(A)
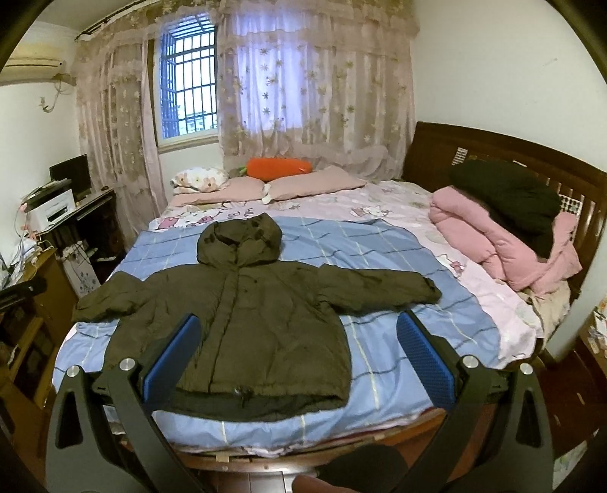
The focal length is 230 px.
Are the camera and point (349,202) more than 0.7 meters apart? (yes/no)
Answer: yes
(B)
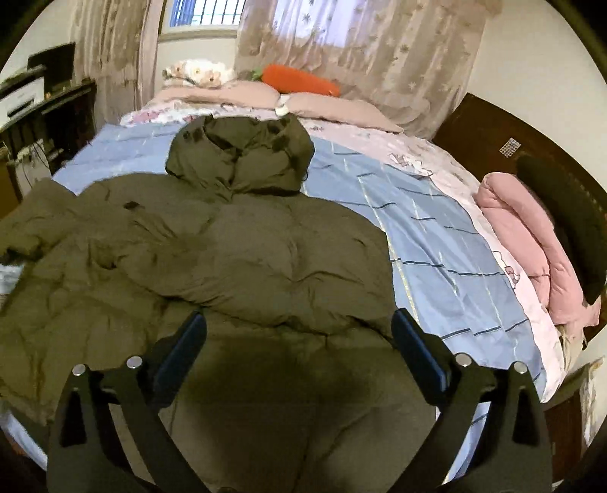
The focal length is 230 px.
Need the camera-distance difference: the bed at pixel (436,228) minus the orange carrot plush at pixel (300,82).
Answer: -0.6 meters
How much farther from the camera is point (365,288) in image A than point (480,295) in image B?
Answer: 0.2 meters
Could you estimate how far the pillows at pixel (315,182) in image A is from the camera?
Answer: 1.6 meters
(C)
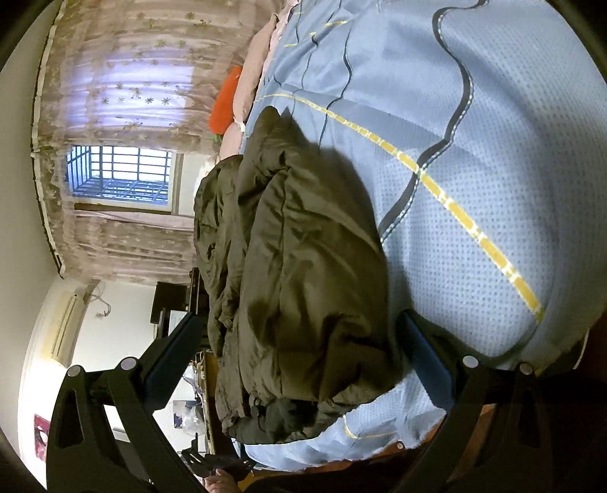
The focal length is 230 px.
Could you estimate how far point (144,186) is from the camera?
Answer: 2.1 meters
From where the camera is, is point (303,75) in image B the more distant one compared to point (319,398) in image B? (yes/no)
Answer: yes
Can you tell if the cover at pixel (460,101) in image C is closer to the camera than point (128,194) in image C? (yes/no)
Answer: yes
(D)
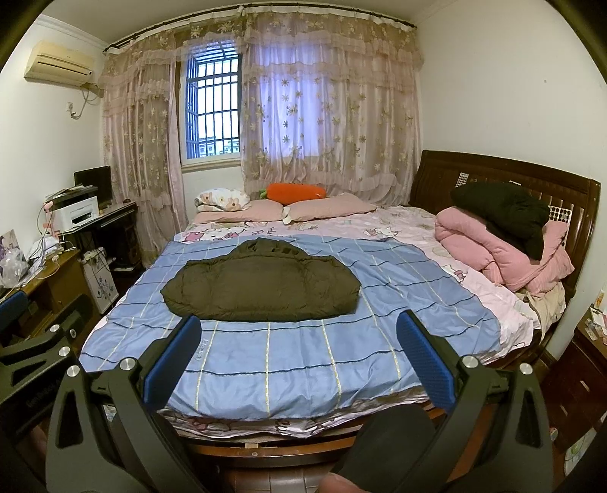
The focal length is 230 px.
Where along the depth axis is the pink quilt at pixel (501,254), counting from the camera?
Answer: 0.7 meters
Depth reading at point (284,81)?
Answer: 1.6 meters
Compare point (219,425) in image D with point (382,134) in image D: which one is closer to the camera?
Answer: point (219,425) in image D
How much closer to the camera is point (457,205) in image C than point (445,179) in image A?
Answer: 1.4 meters
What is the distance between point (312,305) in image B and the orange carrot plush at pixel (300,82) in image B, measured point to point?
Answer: 1.4 meters
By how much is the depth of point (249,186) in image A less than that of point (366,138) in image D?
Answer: 0.3 meters
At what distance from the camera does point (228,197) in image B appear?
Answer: 0.4 meters
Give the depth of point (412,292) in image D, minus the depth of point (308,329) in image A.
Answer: 0.2 meters
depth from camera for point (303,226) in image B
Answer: 0.3 meters
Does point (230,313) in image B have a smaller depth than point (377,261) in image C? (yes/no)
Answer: no
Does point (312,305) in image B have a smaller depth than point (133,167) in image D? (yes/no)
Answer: yes
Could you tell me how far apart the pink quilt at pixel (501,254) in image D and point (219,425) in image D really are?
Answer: 1.1 meters
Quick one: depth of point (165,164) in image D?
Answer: 1.7 meters
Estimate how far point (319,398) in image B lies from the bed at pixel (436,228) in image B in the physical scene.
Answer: 0.5 meters
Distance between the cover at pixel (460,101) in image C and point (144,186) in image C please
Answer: 2.7 meters
